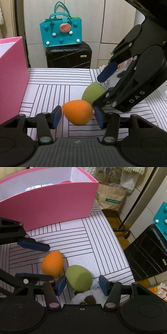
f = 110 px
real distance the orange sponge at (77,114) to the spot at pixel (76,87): 9.7 cm
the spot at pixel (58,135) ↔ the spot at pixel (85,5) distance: 95.6 cm
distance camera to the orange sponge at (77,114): 16.2 cm
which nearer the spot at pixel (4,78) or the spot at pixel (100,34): The spot at pixel (4,78)
